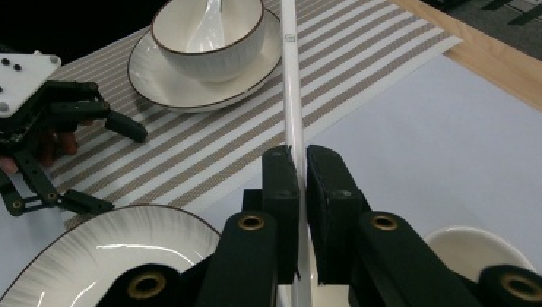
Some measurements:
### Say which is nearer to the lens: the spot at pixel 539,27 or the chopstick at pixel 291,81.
the chopstick at pixel 291,81

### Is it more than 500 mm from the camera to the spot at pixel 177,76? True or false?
false

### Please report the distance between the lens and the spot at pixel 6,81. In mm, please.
214 mm

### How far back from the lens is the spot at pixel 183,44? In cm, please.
35.6 cm

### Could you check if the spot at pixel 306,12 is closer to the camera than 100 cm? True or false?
true

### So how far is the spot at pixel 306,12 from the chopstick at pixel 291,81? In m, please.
0.340 m

